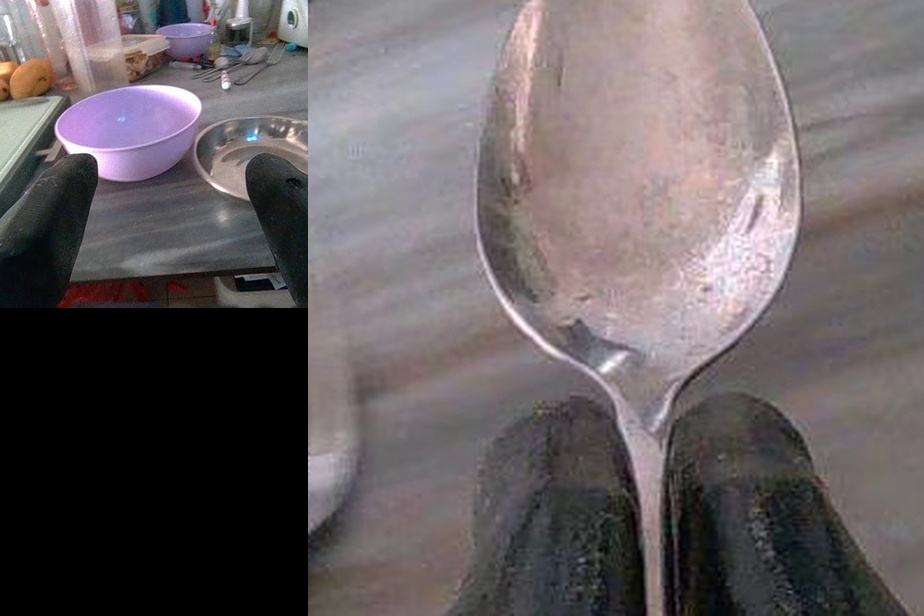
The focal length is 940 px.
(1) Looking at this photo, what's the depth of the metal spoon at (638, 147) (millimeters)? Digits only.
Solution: 123
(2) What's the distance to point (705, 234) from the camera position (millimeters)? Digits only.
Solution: 121
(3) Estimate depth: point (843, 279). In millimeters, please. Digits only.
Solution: 163
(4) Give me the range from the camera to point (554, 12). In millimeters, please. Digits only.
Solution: 126
